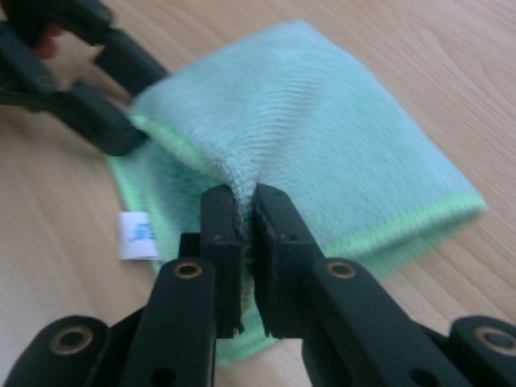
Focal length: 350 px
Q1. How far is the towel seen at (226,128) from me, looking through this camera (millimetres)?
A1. 124 mm

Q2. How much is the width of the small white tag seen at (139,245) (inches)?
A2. 0.5 in

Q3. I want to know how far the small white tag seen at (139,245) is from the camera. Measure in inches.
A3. 5.3 in

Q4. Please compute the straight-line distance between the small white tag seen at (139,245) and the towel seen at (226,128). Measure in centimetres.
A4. 5.6 cm

